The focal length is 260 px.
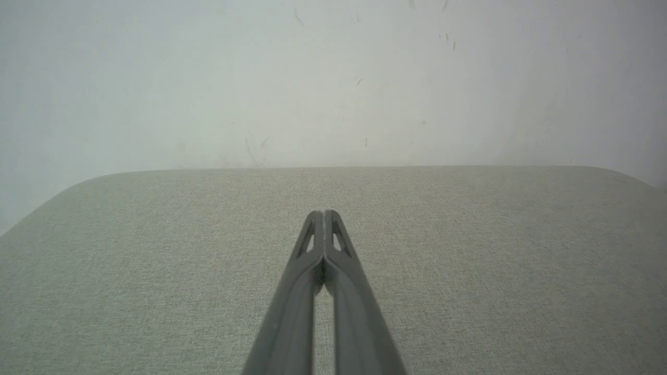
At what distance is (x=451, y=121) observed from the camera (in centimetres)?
57.9

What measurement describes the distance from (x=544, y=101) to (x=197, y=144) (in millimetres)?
793

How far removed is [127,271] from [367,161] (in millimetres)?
501

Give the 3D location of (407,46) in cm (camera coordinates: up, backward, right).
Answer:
(29.6, -48.6, 14.2)

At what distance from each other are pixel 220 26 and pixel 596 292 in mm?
643

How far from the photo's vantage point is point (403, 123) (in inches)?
22.60

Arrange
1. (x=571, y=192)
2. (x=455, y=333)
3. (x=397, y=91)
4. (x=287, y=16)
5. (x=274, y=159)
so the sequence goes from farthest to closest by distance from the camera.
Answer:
(x=274, y=159), (x=397, y=91), (x=287, y=16), (x=571, y=192), (x=455, y=333)

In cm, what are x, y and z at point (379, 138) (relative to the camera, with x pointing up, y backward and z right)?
(14.1, -59.1, 10.6)

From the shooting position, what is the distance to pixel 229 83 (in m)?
0.503

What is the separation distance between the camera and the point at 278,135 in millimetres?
572

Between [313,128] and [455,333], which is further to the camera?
[313,128]

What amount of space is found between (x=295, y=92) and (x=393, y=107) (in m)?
0.209

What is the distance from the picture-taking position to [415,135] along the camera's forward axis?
1.938ft

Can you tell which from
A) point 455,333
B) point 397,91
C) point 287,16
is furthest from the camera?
point 397,91

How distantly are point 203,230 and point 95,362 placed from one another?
14.5cm

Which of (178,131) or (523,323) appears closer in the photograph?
(523,323)

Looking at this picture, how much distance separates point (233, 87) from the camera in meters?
0.507

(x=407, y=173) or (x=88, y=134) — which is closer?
(x=407, y=173)

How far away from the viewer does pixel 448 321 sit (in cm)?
20.7

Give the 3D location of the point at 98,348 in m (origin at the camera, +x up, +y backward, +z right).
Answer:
(-0.113, -0.182, -0.178)

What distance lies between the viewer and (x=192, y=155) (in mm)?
585

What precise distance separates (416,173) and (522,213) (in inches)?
6.53

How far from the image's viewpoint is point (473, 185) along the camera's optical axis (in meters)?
0.398
